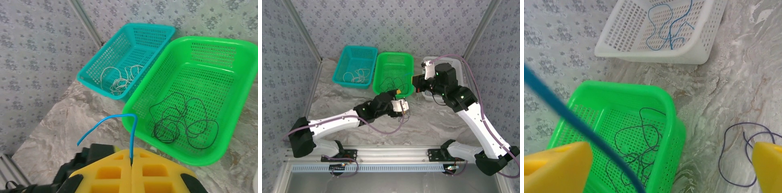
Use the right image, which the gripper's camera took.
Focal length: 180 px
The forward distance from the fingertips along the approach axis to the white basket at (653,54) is 23.4 centimetres.
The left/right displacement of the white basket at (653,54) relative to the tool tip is 3.1 centimetres to the left.
